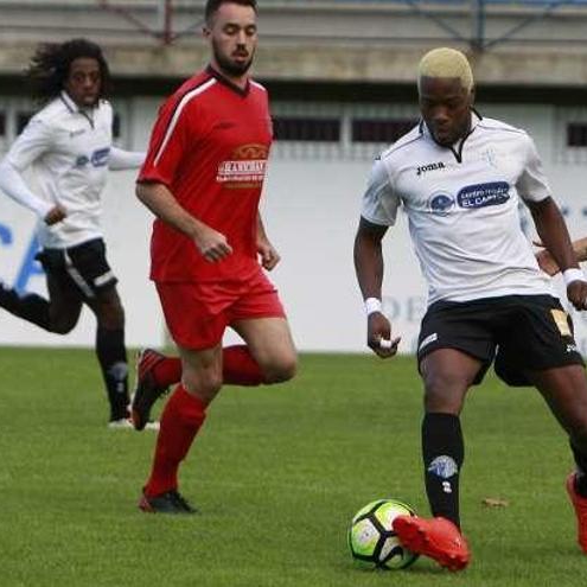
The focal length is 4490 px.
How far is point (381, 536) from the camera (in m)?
16.41
